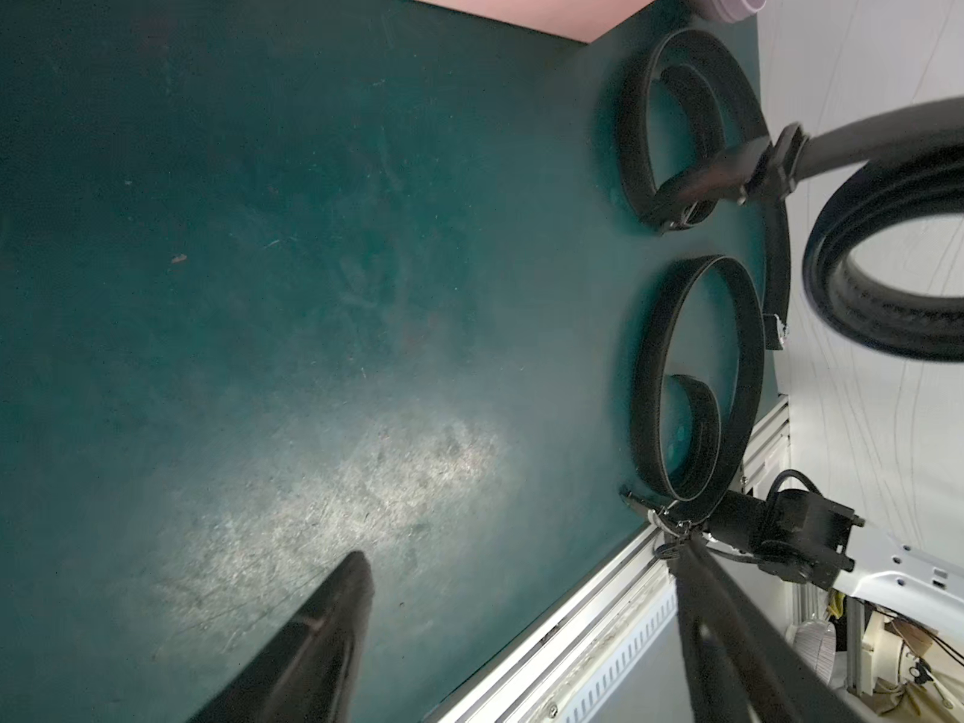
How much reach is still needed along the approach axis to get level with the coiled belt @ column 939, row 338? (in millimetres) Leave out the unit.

123

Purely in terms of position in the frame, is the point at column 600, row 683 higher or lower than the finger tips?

lower

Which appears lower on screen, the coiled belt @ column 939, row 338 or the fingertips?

the fingertips

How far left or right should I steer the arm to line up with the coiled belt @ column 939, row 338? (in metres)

right: 0.217

